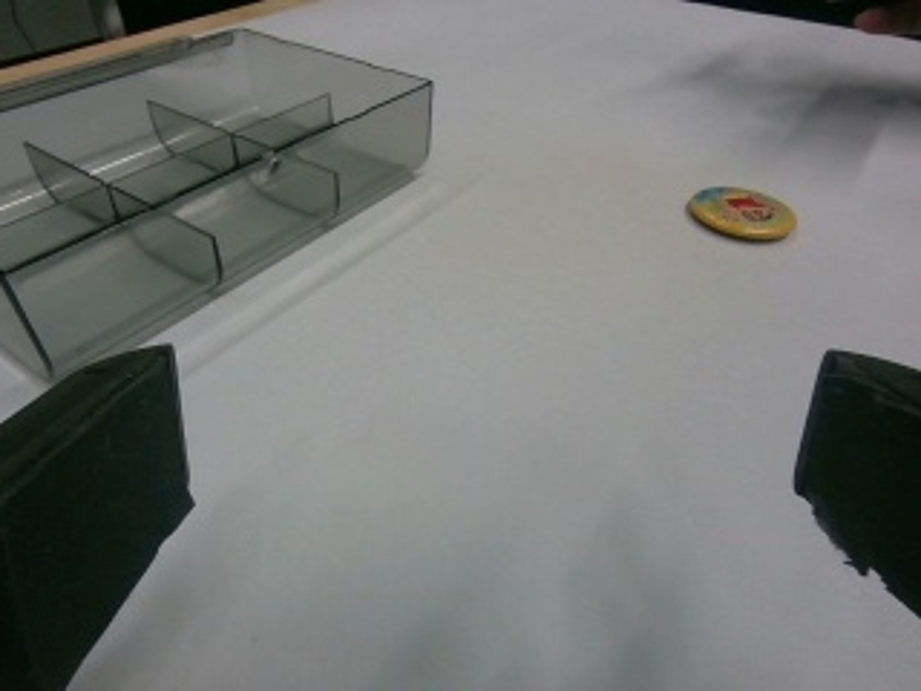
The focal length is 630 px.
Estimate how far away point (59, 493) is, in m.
0.061
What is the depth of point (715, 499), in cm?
16.7
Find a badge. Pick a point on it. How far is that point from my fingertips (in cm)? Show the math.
Where the fingertips would meet: at (487, 357), depth ≈ 11.2 cm
Badge: at (743, 214), depth ≈ 26.5 cm
Ahead = object depth − fingertip depth = 26.5 − 11.2 = 15.3 cm
Right of the fingertips ≈ 12.3 cm
Down from the fingertips ≈ -5.8 cm
Total distance = √(ahead² + right² + down²) = √(15.3² + 12.3² + (-5.8)²) = 20.5 cm
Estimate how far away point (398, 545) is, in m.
0.155
